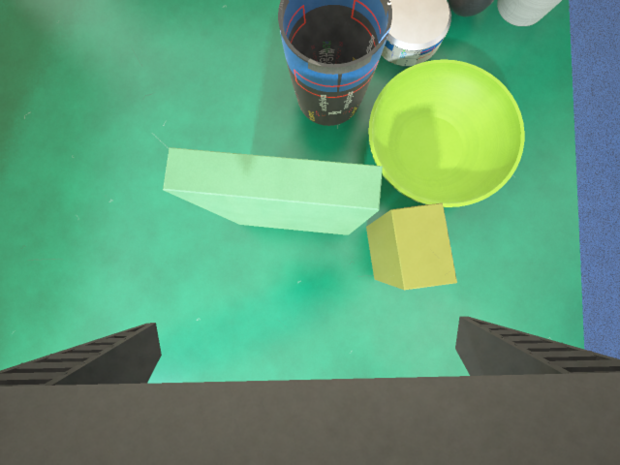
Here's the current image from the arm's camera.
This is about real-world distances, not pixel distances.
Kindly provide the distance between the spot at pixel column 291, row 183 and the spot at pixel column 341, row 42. around 24 centimeters
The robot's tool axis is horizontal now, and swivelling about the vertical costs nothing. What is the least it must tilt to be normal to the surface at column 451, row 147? around 90°
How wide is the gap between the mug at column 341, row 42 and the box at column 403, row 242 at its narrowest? around 12 centimeters
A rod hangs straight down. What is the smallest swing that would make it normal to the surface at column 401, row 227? around 0°
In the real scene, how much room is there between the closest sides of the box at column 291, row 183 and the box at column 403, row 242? around 2 centimeters
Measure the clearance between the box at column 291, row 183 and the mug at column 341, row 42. around 10 centimeters
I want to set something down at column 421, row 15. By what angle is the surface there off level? around 0°
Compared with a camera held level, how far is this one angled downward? around 84°
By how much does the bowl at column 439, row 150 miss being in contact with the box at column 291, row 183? around 4 centimeters
